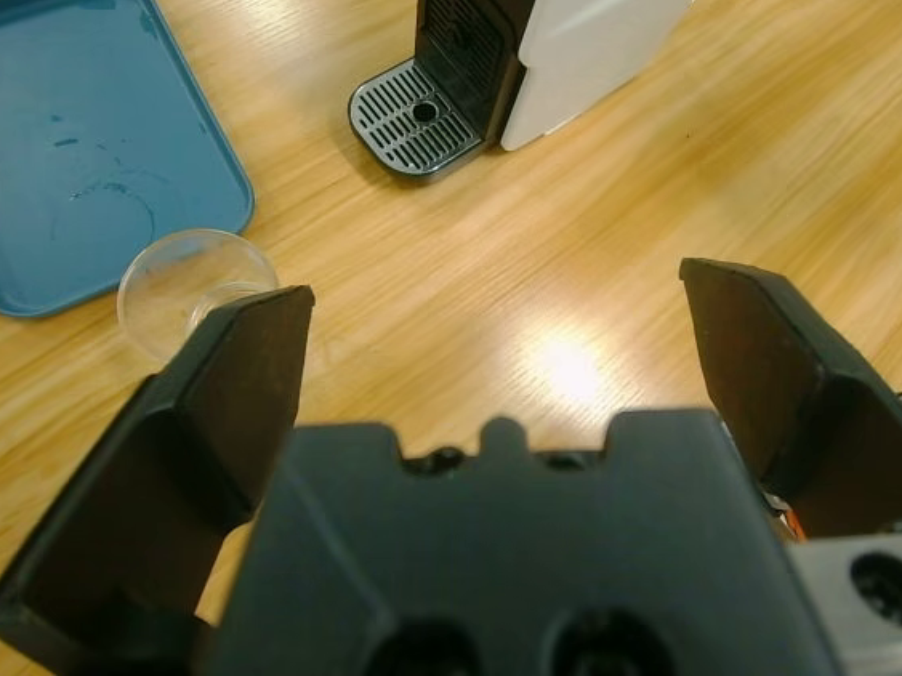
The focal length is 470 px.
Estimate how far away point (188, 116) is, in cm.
33.7
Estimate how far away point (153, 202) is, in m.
0.319
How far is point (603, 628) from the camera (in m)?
0.041
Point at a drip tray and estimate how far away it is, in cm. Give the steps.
Position in the image: (406, 119)
Edges: (372, 80), (445, 165)
Span in pixels = √((445 - 372)² + (165 - 80)²) = 112 px
Physical span ≈ 8.2 cm
Distance = focal length · physical span / span in pixels = 470 · 8.2 / 112 = 34.4 cm
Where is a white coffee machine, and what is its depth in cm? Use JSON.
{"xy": [548, 4], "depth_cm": 24.2}
